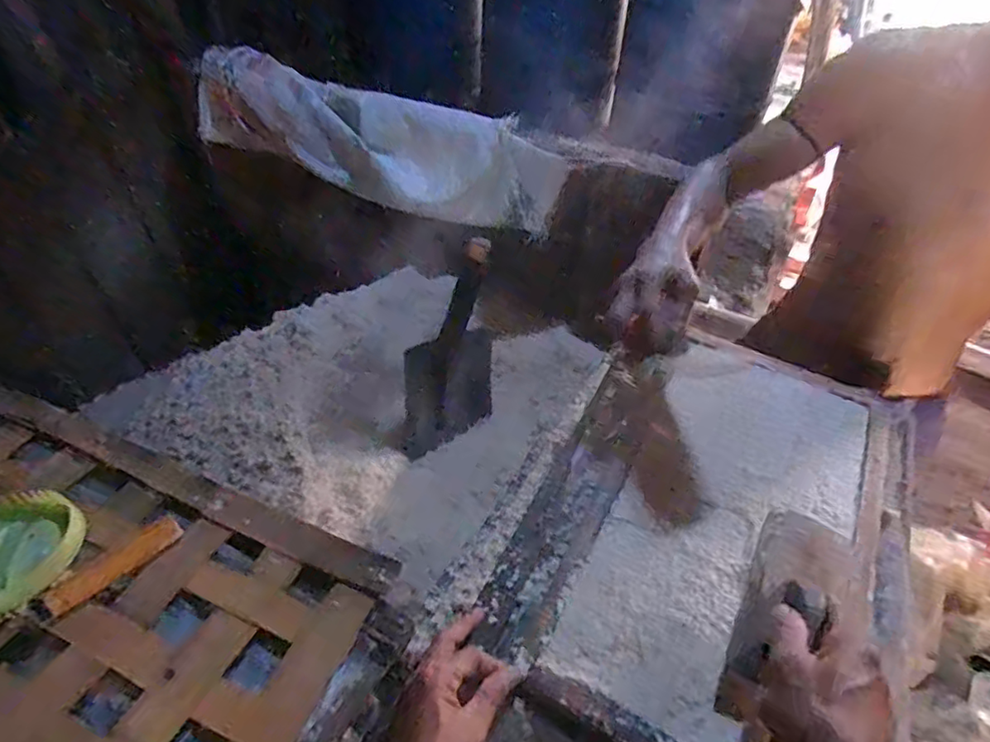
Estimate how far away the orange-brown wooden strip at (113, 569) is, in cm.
50.3
